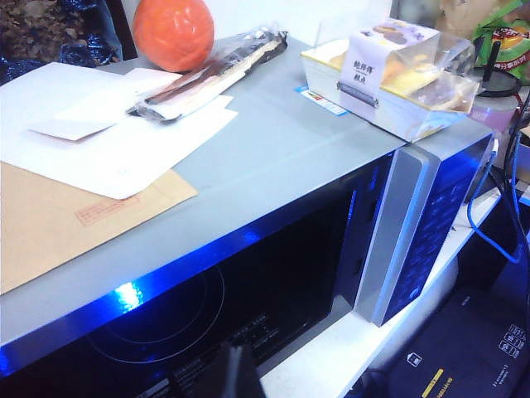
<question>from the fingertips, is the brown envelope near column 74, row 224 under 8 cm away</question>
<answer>No.</answer>
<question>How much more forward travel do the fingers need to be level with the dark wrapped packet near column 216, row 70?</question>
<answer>31.0 cm.</answer>
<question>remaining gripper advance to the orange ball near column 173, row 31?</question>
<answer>29.8 cm.</answer>
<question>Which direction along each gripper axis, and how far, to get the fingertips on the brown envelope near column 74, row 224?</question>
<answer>Left 10.5 cm, down 3.8 cm and forward 11.8 cm.</answer>
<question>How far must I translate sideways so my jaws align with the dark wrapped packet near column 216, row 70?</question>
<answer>Left 4.7 cm.</answer>
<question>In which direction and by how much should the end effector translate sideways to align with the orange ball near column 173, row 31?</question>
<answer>Left 8.1 cm.</answer>
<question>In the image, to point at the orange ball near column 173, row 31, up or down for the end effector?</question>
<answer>Up.</answer>
